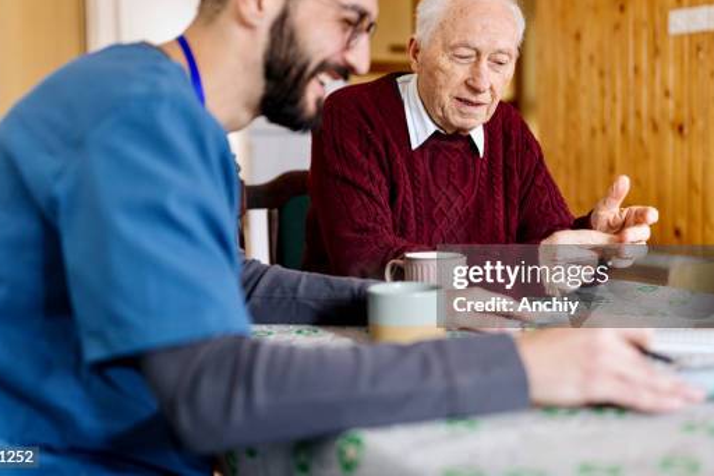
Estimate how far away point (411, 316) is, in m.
0.924
